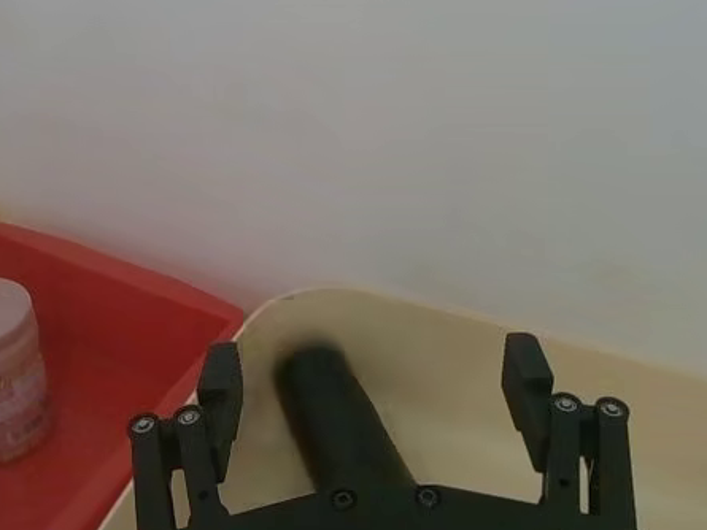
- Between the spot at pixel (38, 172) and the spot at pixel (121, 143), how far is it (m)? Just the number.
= 0.067
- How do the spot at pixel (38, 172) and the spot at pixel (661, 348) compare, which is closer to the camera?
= spot at pixel (661, 348)
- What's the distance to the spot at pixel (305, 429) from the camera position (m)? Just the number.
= 0.305
